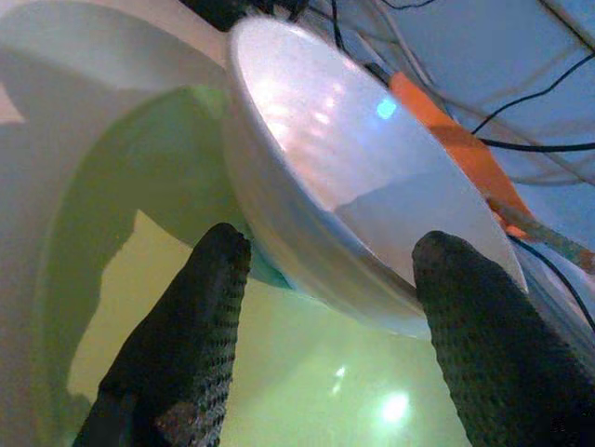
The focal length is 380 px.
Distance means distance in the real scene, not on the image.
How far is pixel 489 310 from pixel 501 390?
14 mm

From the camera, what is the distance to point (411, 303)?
0.099 m

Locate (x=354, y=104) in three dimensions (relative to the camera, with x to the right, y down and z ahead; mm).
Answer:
(27, -60, 184)

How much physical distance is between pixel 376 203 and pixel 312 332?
7.7 centimetres

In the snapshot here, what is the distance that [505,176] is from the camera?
399 mm

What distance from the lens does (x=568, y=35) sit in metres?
0.414

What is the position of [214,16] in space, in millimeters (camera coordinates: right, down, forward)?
(-70, -173, 304)

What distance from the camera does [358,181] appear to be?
200mm

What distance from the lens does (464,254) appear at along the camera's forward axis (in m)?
0.085

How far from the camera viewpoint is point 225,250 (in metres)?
0.085

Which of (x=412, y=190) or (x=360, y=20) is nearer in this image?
(x=412, y=190)

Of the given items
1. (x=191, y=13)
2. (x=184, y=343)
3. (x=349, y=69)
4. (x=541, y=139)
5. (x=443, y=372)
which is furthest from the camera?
(x=541, y=139)

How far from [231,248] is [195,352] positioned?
3.0cm

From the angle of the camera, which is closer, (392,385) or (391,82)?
(392,385)

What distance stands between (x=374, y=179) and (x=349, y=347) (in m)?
0.087

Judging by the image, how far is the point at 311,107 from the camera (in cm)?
17.6

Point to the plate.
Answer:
(140, 196)

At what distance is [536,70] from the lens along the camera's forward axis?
0.438 m
